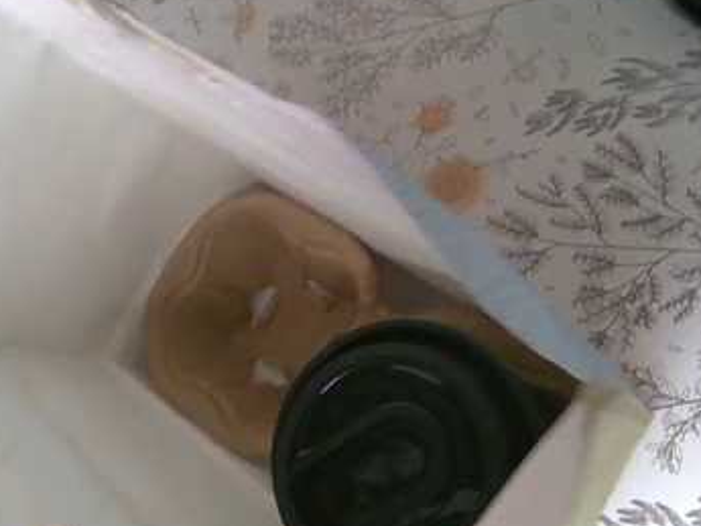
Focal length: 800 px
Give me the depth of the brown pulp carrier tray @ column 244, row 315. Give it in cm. 36.1cm.
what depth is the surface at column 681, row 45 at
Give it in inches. Roughly 13.9in from the viewpoint.
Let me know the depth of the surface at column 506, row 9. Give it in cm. Approximately 39.2cm.
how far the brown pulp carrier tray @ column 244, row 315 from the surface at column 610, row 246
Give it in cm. Around 16.6cm.
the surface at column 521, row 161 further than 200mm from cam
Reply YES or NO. YES
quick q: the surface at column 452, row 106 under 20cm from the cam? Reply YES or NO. NO
